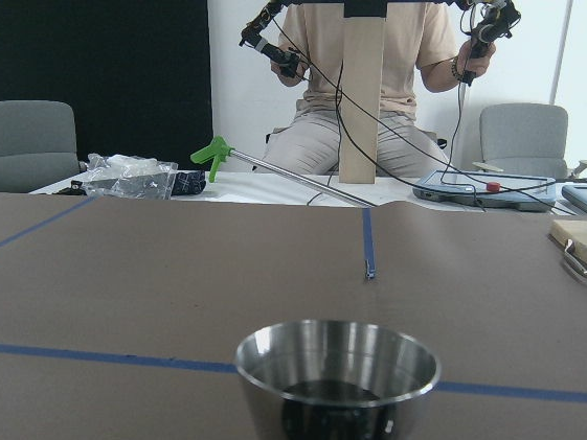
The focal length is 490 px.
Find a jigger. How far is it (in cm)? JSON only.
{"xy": [325, 436], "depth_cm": 17.7}
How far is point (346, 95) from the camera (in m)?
1.199
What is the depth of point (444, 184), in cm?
112.5
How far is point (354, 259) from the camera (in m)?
0.498
